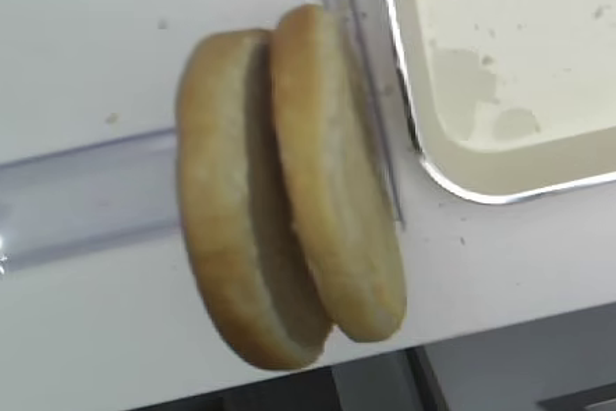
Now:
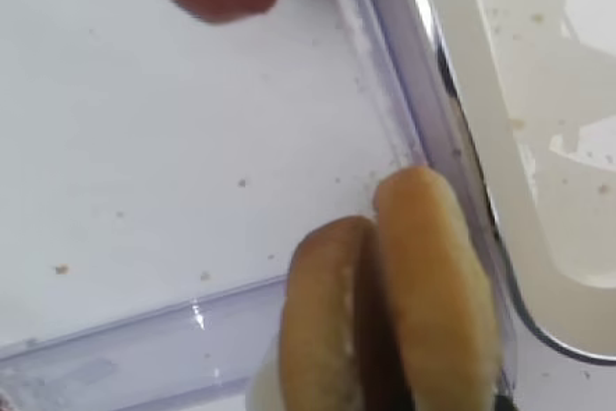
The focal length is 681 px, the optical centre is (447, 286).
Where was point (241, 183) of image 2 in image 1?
[161, 25]
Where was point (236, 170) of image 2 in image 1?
[155, 9]
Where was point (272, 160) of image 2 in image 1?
[192, 3]
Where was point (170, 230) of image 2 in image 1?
[81, 65]
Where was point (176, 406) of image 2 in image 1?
[64, 260]
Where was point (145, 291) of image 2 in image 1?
[46, 130]
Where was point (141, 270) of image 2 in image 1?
[44, 107]
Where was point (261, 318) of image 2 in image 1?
[165, 166]
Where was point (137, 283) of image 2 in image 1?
[38, 120]
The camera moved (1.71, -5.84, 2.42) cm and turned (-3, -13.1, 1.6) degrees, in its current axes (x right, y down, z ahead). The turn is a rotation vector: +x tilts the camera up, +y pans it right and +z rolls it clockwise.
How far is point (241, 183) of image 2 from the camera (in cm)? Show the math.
Match in image 1: (161, 25)
Lens distortion: small
Without the rotation = (161, 25) rotated by (3, 13.1, -1.6) degrees = (320, 8)
Disparity in y = 8 - 183 = -175 px
Pixels from centre = 8 - 286 = -278 px
Depth = (focal length · move down - pixels from centre · move ahead) / disparity = (681 · (-5.84) - (-278) · 2.42) / (-175) = (-3977.04 - (-672.76)) / (-175) = -3304.28 / (-175) = 18.9 cm
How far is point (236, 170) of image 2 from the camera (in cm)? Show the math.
Match in image 1: (155, 9)
Lens distortion: small
Without the rotation = (155, 9) rotated by (3, 13.1, -1.6) degrees = (314, -7)
Disparity in y = -7 - 170 = -177 px
Pixels from centre = -7 - 286 = -293 px
Depth = (focal length · move down - pixels from centre · move ahead) / disparity = (681 · (-5.84) - (-293) · 2.42) / (-177) = (-3977.04 - (-709.06)) / (-177) = -3267.98 / (-177) = 18.5 cm
